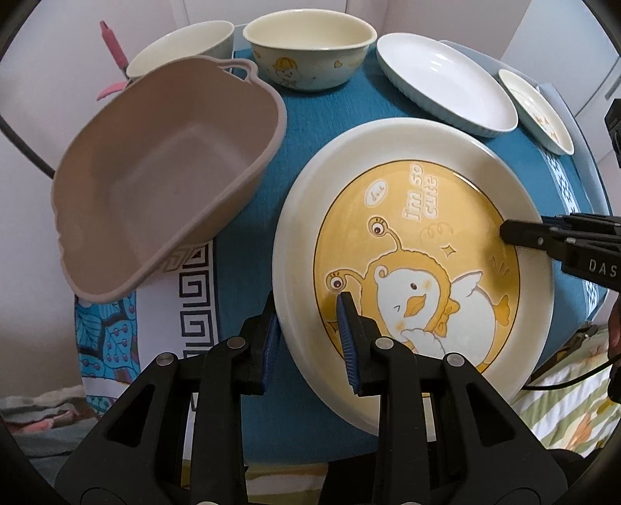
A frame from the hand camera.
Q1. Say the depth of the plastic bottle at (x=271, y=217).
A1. Not visible.

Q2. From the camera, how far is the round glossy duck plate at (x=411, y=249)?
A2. 14 centimeters.

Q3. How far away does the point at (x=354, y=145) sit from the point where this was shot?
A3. 13 centimeters.

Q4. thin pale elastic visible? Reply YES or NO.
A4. NO.

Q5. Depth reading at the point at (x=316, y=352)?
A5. 10 centimeters.

